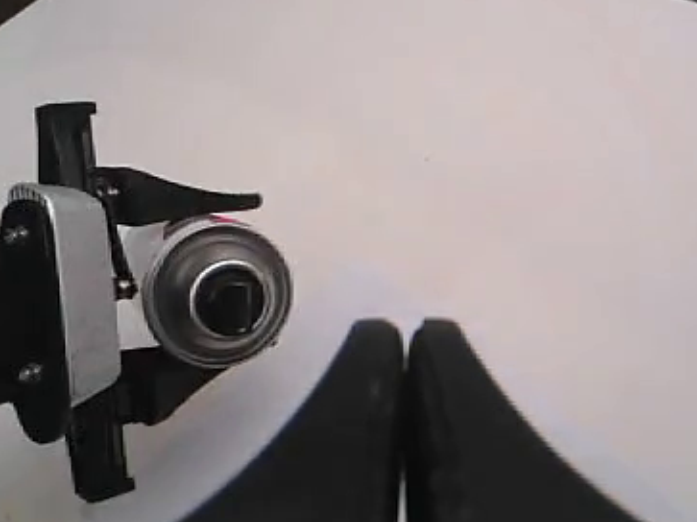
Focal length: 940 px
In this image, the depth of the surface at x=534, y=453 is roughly 85 mm.
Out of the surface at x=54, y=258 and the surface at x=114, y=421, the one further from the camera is the surface at x=114, y=421.
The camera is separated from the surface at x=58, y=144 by 399 mm.
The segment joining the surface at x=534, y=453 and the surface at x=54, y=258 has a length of 270 mm.
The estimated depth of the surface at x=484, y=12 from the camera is 703 mm.
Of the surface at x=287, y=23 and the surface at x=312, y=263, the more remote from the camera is the surface at x=287, y=23.
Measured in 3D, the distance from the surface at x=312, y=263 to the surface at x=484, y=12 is 245 mm.
